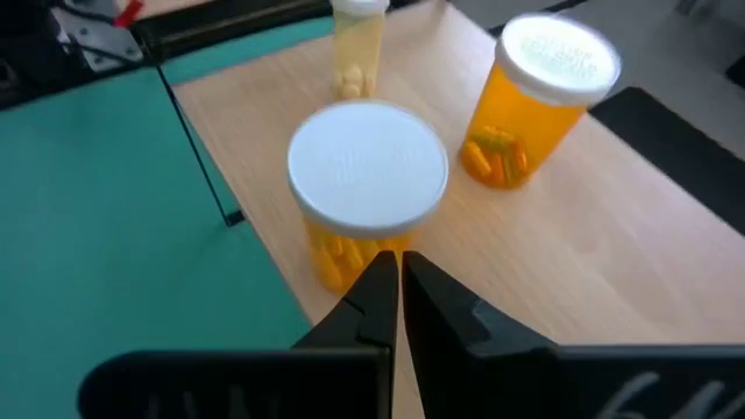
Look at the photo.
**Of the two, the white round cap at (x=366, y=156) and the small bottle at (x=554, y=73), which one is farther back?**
I think the small bottle.

